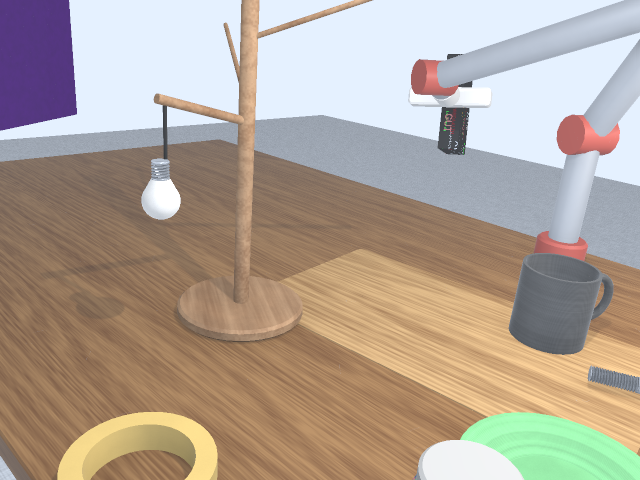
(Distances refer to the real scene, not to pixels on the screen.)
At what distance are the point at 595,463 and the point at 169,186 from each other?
1.401ft

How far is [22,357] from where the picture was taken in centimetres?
55.0

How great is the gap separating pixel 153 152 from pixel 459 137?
0.708m

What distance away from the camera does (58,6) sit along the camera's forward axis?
5115 millimetres

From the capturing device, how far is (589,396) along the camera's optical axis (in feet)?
1.836

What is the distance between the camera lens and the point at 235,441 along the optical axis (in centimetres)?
46.5

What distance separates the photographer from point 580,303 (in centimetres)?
60.9

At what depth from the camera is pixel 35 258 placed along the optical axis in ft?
2.501

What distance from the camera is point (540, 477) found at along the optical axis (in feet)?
1.460

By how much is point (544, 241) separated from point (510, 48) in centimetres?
29.1

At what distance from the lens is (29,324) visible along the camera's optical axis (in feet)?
1.992

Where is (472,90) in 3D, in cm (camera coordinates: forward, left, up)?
(108.1, -28.5, 27.9)

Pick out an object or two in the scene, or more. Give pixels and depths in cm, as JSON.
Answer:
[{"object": "bulb", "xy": [160, 192], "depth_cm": 52.4}, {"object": "mug", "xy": [557, 302], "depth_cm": 61.1}]

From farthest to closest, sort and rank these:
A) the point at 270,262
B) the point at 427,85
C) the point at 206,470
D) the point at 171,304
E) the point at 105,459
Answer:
the point at 427,85 → the point at 270,262 → the point at 171,304 → the point at 105,459 → the point at 206,470

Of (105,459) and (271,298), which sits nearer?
(105,459)

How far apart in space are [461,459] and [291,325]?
33.5 cm

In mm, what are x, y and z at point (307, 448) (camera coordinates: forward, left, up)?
(463, 10, -167)
